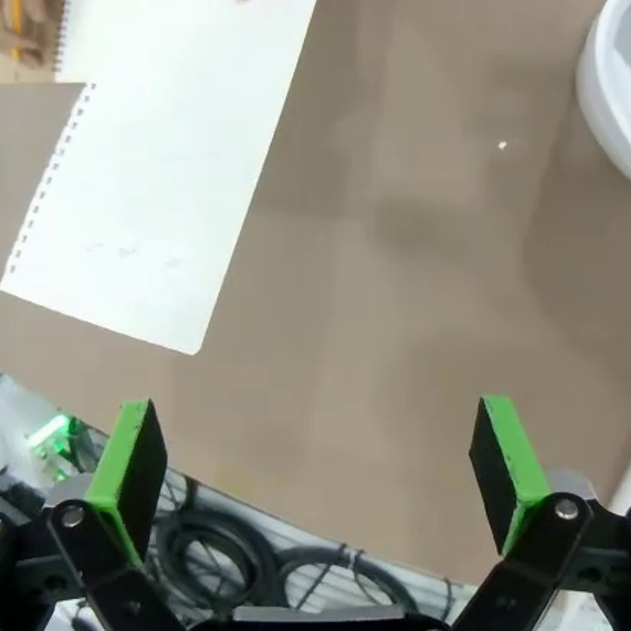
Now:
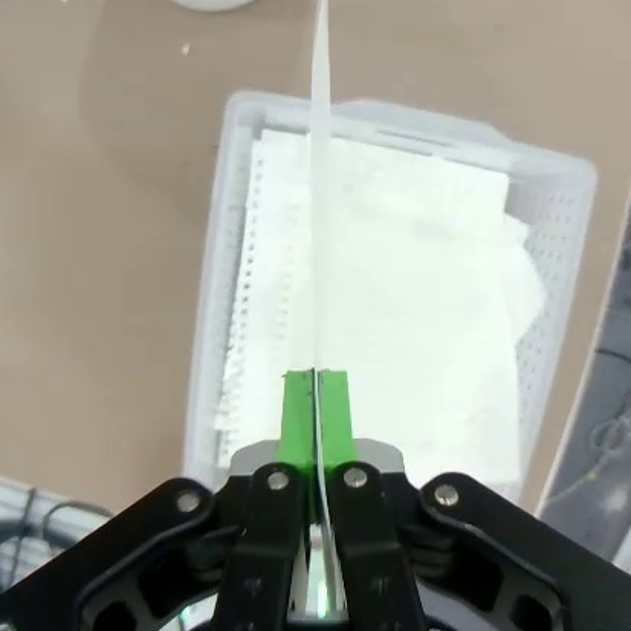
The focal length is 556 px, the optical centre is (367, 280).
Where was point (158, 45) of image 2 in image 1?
[607, 220]
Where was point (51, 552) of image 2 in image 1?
[354, 578]
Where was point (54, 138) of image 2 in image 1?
[492, 293]
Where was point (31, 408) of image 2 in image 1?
[422, 509]
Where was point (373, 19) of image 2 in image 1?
out of view
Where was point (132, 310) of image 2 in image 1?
[546, 449]
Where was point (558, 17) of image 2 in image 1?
out of view
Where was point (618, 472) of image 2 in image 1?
out of view
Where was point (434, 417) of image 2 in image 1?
out of view
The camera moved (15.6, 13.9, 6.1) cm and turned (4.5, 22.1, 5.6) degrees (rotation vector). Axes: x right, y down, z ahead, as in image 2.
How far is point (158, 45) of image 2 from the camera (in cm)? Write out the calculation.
Same point in image 1: (607, 220)
Lens distortion: too large to triangulate
Depth ≈ 33.5 cm
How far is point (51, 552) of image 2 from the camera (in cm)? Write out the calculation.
Same point in image 1: (354, 578)
Lens distortion: too large to triangulate
Depth ≈ 53.3 cm
